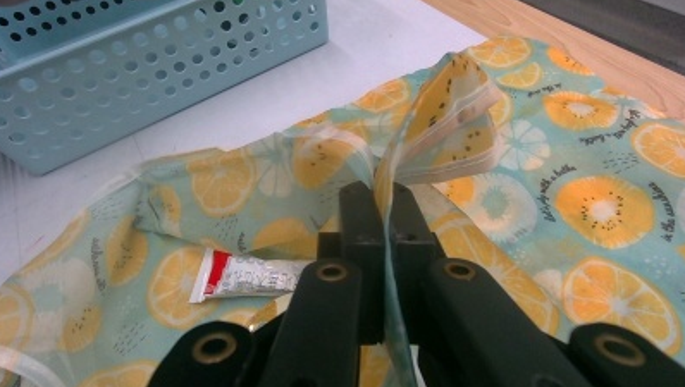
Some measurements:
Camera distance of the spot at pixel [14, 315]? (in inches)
Its depth is about 7.0 inches.
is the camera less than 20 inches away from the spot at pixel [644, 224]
Yes
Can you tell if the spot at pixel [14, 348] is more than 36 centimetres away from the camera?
No
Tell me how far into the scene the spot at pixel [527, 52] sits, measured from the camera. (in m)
Approximately 0.296 metres.
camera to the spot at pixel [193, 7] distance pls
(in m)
Roughly 0.254 metres.
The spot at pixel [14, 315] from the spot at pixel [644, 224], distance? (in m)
Estimated: 0.328 metres.
